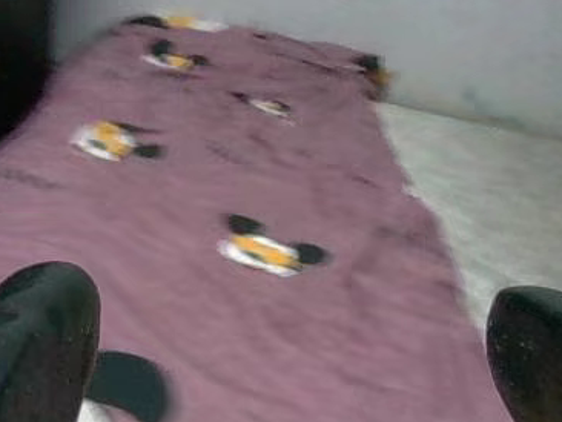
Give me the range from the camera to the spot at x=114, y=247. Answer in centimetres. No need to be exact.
I'd estimate 68 cm.
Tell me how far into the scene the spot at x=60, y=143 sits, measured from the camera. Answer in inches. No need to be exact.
I'd say 35 in.
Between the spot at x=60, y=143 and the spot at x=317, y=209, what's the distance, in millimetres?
Best guess: 372 mm.
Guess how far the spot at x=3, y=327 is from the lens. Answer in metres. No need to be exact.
That's 0.07 m.
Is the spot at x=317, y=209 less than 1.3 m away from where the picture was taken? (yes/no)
Yes.
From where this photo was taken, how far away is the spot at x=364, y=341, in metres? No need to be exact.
I'd say 0.63 m.
